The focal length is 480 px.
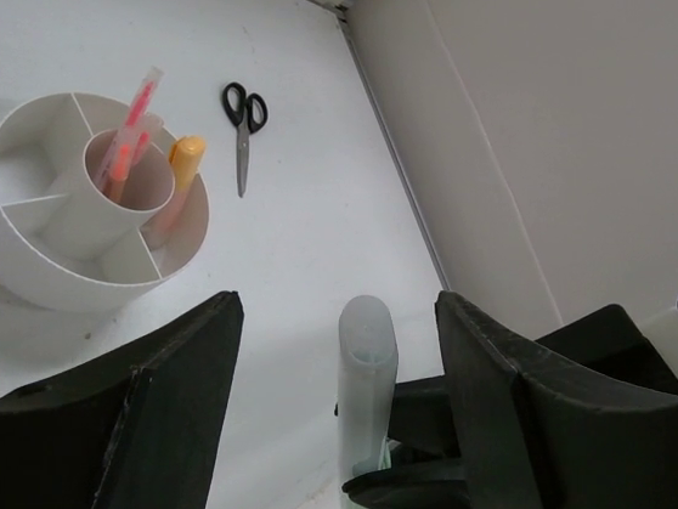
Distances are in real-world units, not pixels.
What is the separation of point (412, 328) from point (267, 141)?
0.335 m

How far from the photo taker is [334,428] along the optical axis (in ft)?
1.723

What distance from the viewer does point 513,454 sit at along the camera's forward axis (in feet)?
0.253

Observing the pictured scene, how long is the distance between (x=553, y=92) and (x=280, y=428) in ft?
2.081

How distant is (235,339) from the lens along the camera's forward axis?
14.3 centimetres

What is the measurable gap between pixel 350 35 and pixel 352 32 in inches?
1.68

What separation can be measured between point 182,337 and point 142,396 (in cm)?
2.2

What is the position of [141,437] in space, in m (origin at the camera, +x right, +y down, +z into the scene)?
(-0.034, 0.032, 0.083)

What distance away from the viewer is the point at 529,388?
0.238 feet

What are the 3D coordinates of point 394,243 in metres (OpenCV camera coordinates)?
(0.087, -0.017, 0.746)

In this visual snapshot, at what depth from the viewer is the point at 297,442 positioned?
0.482 meters

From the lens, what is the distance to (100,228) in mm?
325

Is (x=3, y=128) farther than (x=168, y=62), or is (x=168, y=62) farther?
(x=168, y=62)

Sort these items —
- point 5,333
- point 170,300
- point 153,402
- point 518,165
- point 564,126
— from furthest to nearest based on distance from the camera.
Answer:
point 518,165
point 564,126
point 170,300
point 5,333
point 153,402

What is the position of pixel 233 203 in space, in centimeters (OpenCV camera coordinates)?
(-11.7, -5.7, 53.4)

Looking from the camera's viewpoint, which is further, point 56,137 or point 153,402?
point 56,137

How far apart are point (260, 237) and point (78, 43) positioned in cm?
26.0

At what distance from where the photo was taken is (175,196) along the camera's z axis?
0.361 metres

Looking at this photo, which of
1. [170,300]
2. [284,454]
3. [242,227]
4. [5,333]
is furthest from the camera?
[242,227]

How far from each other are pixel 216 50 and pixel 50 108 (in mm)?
315

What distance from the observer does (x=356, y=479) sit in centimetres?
15.1

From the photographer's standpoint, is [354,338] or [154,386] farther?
[354,338]

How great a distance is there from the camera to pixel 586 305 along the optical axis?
73.6 cm
